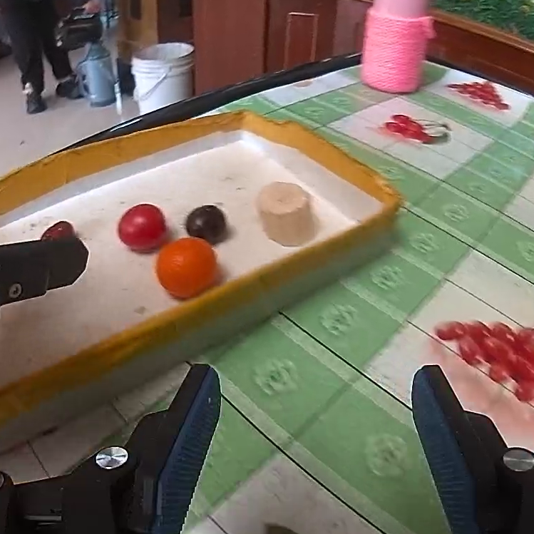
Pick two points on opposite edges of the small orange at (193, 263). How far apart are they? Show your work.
True size ≈ 3.5 cm
Endpoints: (158, 281), (214, 253)
Size in the image = √((214 - 158)² + (281 - 253)²) = 63 px
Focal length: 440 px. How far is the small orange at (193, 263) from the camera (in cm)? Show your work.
Distance = focal length · true size / size in the image = 440 · 3.5 / 63 = 24.4 cm
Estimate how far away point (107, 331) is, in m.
0.22
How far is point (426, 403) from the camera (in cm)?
10.5
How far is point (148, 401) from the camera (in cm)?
19.5
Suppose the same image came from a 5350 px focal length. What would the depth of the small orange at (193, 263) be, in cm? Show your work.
Distance = focal length · true size / size in the image = 5350 · 3.5 / 63 = 297.2 cm
